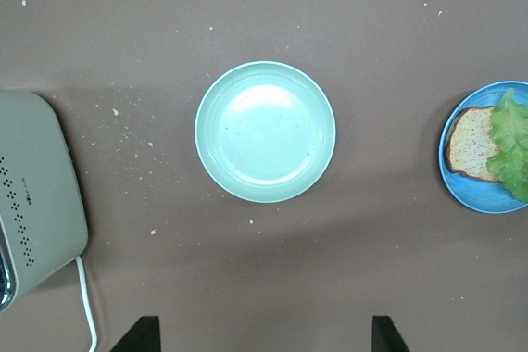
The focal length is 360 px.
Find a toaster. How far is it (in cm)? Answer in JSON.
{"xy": [28, 202], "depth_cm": 40.3}
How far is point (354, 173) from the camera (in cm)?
54.9
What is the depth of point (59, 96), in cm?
50.1
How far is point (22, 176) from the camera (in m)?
0.401
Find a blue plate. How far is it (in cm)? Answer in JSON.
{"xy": [496, 197], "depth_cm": 55.8}
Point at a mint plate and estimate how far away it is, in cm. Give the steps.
Position in the image: (266, 132)
Endpoints: (194, 132), (336, 132)
Size in pixels = 336 - 194 = 142 px
Actual size: about 20.1 cm
Distance = focal length * actual size / size in pixels = 360 * 20.1 / 142 = 51.0 cm
